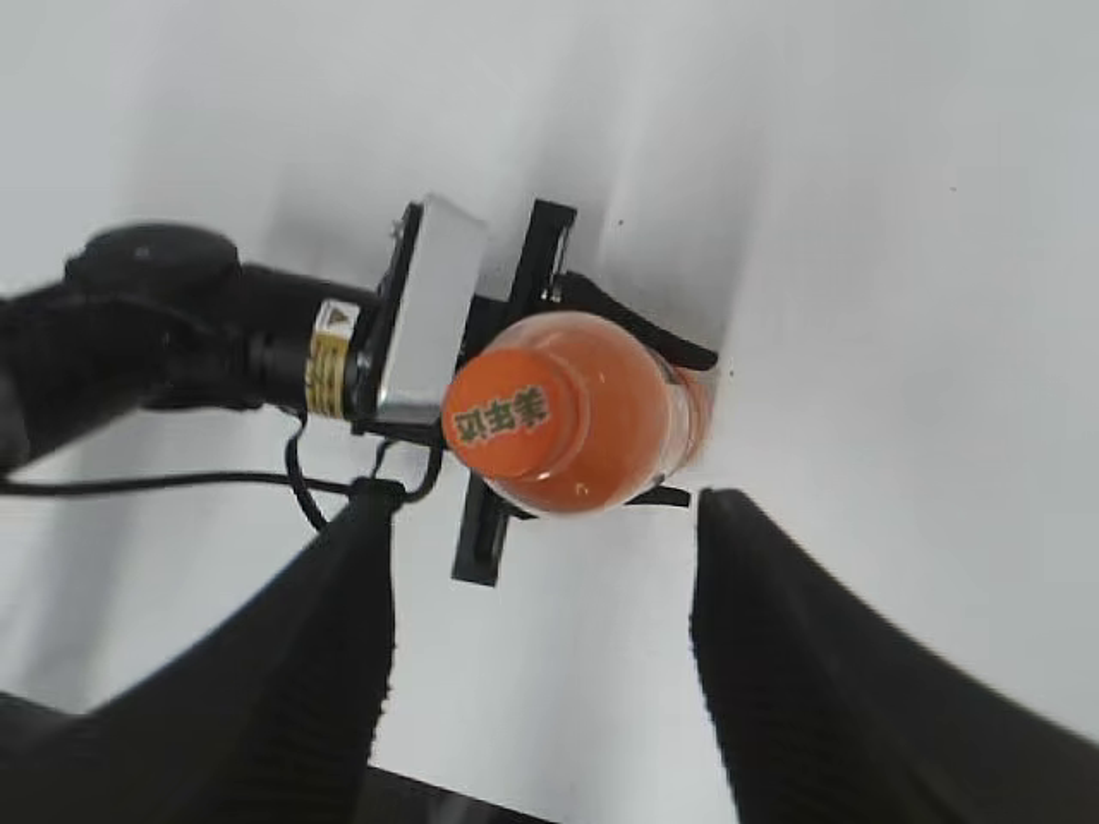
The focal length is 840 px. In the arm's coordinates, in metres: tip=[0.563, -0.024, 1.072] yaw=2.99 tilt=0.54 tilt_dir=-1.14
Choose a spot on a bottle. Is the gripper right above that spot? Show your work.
Bottle: pixel (644, 421)
Where the gripper would land: (729, 446)
Error right in the picture: about -0.005 m
Error up in the picture: about 0.017 m
Picture right, in the arm's axes = (cos(yaw), sin(yaw)) = (cos(2.99), sin(2.99)) = (-0.989, 0.151)
Picture up, in the arm's axes = (-sin(yaw), cos(yaw)) = (-0.151, -0.989)
Move = error right * picture right + error up * picture up = -0.005 * (-0.989, 0.151) + 0.017 * (-0.151, -0.989) = (0.002, -0.018) m
Target = tip + move = (0.563, -0.024) + (0.002, -0.018) = (0.565, -0.042) m
Length of the move = sqrt(0.002^2 + (-0.018)^2) = 0.018 m
Lined up (within 0.02 m)? 0.018 < 0.02, so yes
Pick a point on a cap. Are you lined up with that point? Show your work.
Cap: pixel (509, 418)
Where the gripper would land: (729, 446)
Error right in the picture: about -0.028 m
Error up in the picture: about 0.019 m
Picture right, in the arm's axes = (cos(yaw), sin(yaw)) = (cos(2.99), sin(2.99)) = (-0.989, 0.151)
Picture up, in the arm's axes = (-sin(yaw), cos(yaw)) = (-0.151, -0.989)
Move = error right * picture right + error up * picture up = -0.028 * (-0.989, 0.151) + 0.019 * (-0.151, -0.989) = (0.025, -0.023) m
Target = tip + move = (0.563, -0.024) + (0.025, -0.023) = (0.588, -0.047) m
Length of the move = sqrt(0.025^2 + (-0.023)^2) = 0.034 m
Lined up (within 0.02 m)? 0.034 >= 0.02, so no
